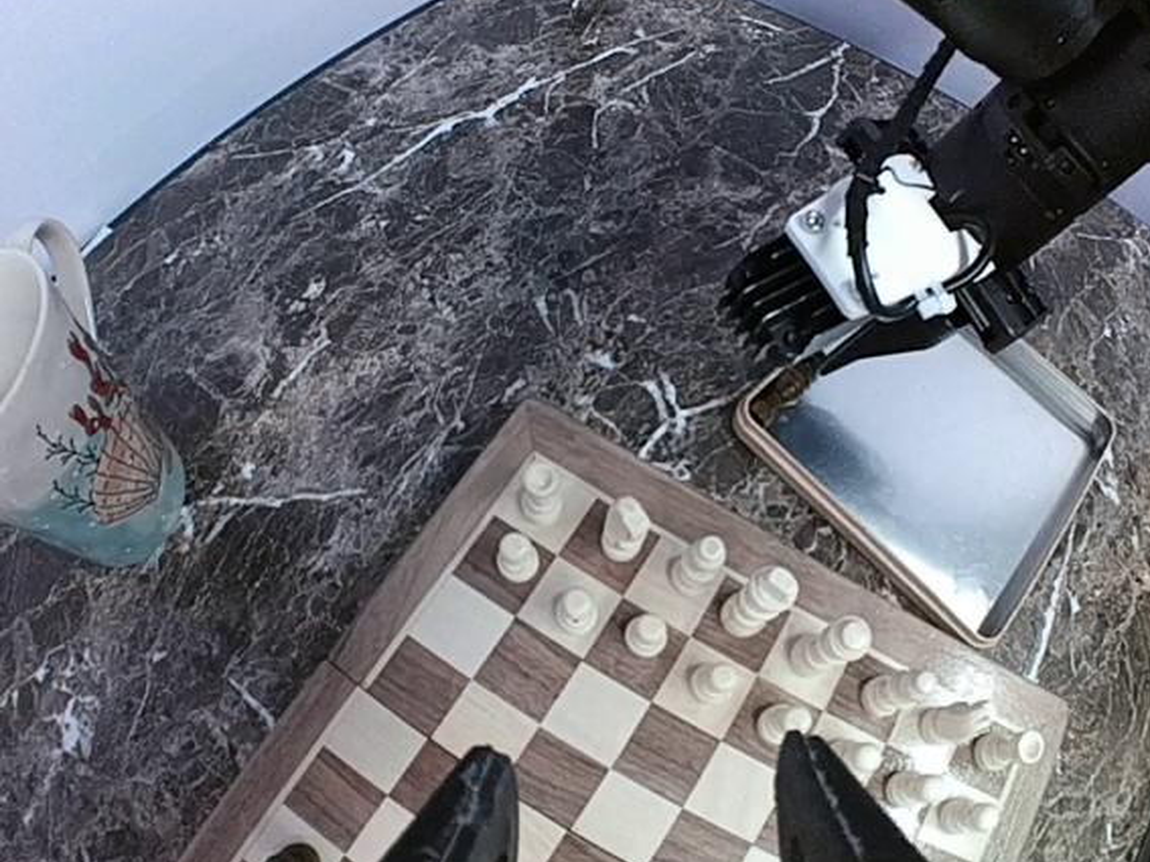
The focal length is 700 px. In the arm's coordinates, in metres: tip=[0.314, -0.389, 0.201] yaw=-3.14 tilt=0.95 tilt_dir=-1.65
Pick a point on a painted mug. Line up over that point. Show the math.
Painted mug: at (92, 477)
Spot straight below the gripper: (596, 774)
Gap right in the image ≈ -0.200 m
Gap up in the image ≈ 0.083 m
Image right, in the arm's axes = (cos(yaw), sin(yaw)) = (cos(-3.14), sin(-3.14)) = (-1.000, -0.002)
Image up, in the arm's axes = (-sin(yaw), cos(yaw)) = (0.002, -1.000)
Move = gap right · image right + gap up · image up = -0.200 · (-1.000, -0.002) + 0.083 · (0.002, -1.000) = (0.200, -0.083) m
New position = tip + move = (0.314, -0.389) + (0.200, -0.083) = (0.514, -0.472) m
Length of the move = √(0.200² + (-0.083)²) = 0.217 m
Already lined up (within 0.02 m)? 0.217 ≥ 0.02, so no
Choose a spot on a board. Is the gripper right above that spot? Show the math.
Board: at (645, 785)
Spot straight below the gripper: (596, 774)
Gap right in the image ≈ 0.018 m
Gap up in the image ≈ -0.005 m
Image right, in the arm's axes = (cos(yaw), sin(yaw)) = (cos(-3.14), sin(-3.14)) = (-1.000, -0.002)
Image up, in the arm's axes = (-sin(yaw), cos(yaw)) = (0.002, -1.000)
Move = gap right · image right + gap up · image up = 0.018 · (-1.000, -0.002) + (-0.005) · (0.002, -1.000) = (-0.018, 0.005) m
New position = tip + move = (0.314, -0.389) + (-0.018, 0.005) = (0.296, -0.384) m
Length of the move = √((-0.018)² + 0.005²) = 0.019 m
Lined up (within 0.02 m)? 0.019 < 0.02, so yes
